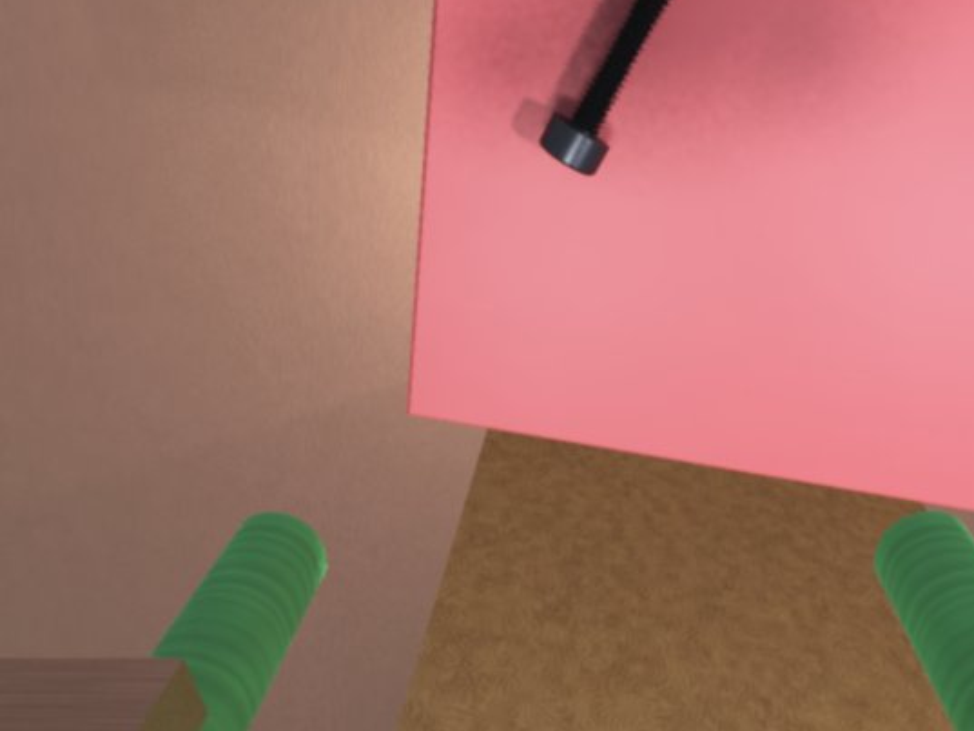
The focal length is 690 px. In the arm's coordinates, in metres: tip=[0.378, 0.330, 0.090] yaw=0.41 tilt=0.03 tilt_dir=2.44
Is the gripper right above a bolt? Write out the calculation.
Bolt: pixel (583, 129)
Where the gripper would land: (602, 234)
Gap right in the picture ≈ -0.006 m
Gap up in the picture ≈ 0.040 m
Picture right, in the arm's axes = (cos(yaw), sin(yaw)) = (cos(0.41), sin(0.41)) = (0.917, 0.399)
Picture up, in the arm's axes = (-sin(yaw), cos(yaw)) = (-0.399, 0.917)
Move = gap right × picture right + gap up × picture up = -0.006 × (0.917, 0.399) + 0.040 × (-0.399, 0.917) = (-0.021, 0.034) m
New position = tip + move = (0.378, 0.330) + (-0.021, 0.034) = (0.357, 0.364) m
Distance to move = √((-0.021)² + 0.034²) = 0.040 m
Lined up (within 0.02 m)? 0.040 ≥ 0.02, so no
